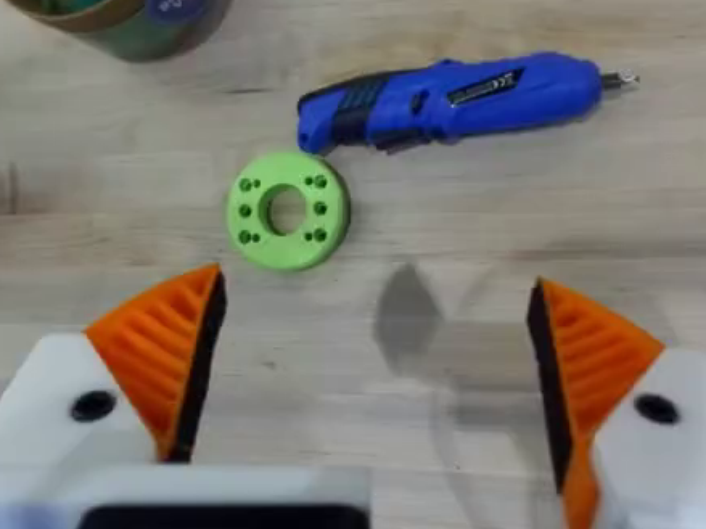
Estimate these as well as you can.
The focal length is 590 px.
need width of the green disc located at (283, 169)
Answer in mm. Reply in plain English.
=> The real-world width of the green disc located at (283, 169) is close to 89 mm.
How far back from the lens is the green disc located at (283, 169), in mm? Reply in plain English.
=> The range from the camera to the green disc located at (283, 169) is 426 mm.
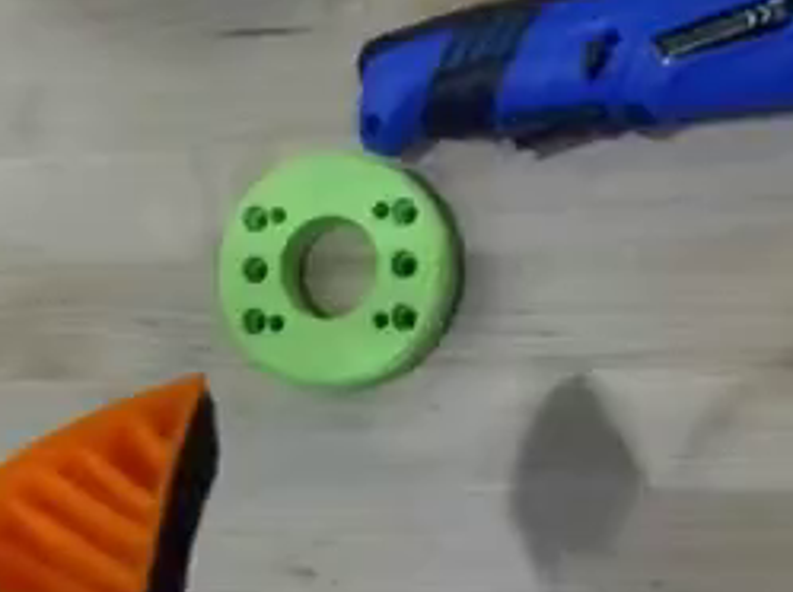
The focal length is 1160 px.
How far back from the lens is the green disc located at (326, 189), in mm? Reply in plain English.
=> The range from the camera to the green disc located at (326, 189) is 427 mm.
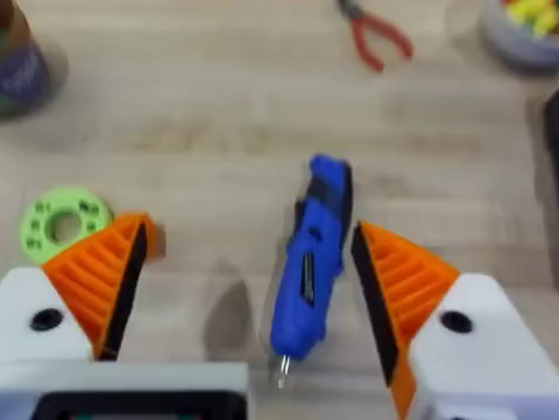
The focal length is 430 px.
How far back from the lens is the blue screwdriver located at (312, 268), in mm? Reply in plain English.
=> The range from the camera to the blue screwdriver located at (312, 268) is 378 mm.
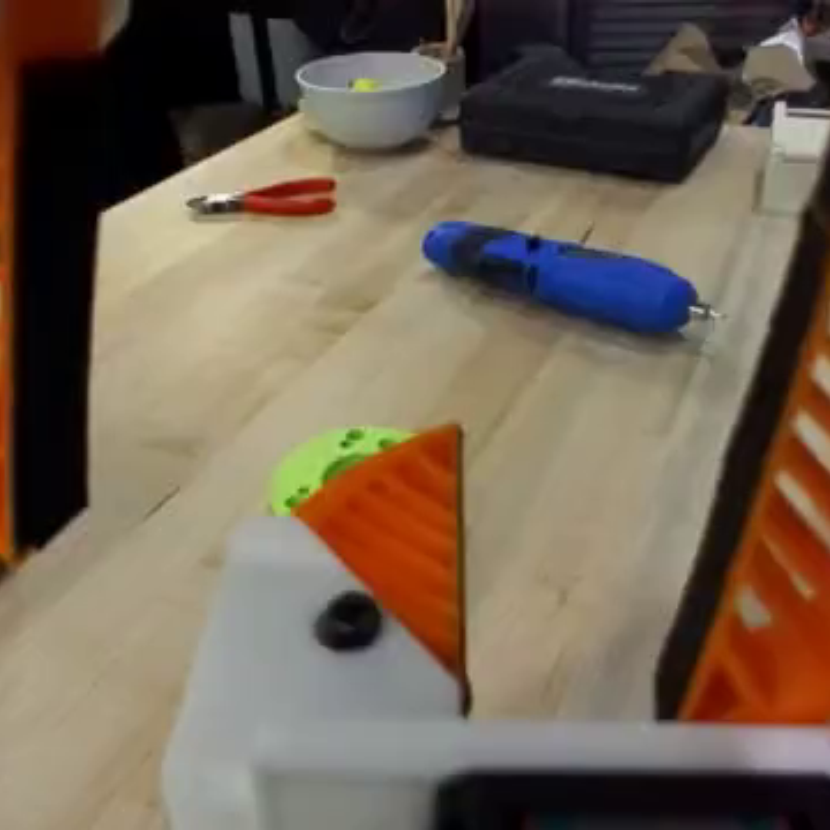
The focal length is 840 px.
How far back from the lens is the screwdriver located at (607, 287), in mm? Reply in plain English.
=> The range from the camera to the screwdriver located at (607, 287) is 542 mm.
